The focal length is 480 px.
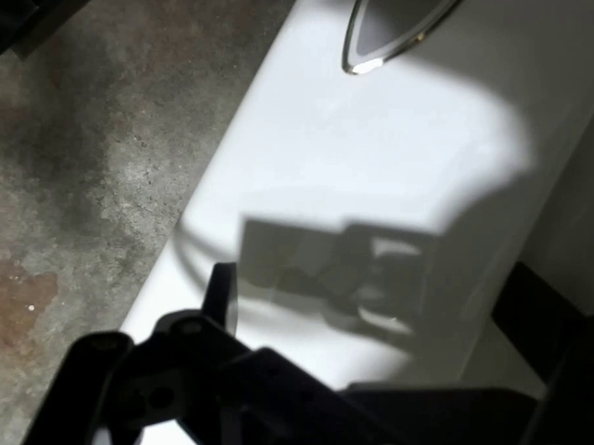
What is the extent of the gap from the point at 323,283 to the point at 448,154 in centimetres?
6.3

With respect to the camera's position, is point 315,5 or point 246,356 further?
point 315,5

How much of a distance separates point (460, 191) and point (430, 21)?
2.32 inches

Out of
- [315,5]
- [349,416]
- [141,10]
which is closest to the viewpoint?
[349,416]

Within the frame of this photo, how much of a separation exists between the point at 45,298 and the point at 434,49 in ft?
3.499

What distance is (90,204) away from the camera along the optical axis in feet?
3.293

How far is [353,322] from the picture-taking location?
0.566 ft

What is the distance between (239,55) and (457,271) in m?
0.922

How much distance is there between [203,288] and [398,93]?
4.14 inches

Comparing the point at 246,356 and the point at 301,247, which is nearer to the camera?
the point at 246,356

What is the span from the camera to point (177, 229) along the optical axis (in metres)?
0.200

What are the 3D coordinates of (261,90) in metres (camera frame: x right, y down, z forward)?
(-0.014, -0.053, 0.192)

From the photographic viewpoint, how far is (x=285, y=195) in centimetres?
18.3

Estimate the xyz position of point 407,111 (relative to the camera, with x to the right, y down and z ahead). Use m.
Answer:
(0.039, -0.039, 0.170)

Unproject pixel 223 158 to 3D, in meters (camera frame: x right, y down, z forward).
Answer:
(-0.031, -0.026, 0.196)

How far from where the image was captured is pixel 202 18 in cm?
97.6

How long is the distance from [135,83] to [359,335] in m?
0.944

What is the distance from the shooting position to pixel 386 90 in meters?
0.173

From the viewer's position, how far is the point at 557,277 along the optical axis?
0.528 feet

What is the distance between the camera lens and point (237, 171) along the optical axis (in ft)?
0.630

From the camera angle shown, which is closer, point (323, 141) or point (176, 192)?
point (323, 141)

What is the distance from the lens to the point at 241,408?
0.091 m

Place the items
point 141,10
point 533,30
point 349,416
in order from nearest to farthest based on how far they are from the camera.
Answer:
1. point 349,416
2. point 533,30
3. point 141,10
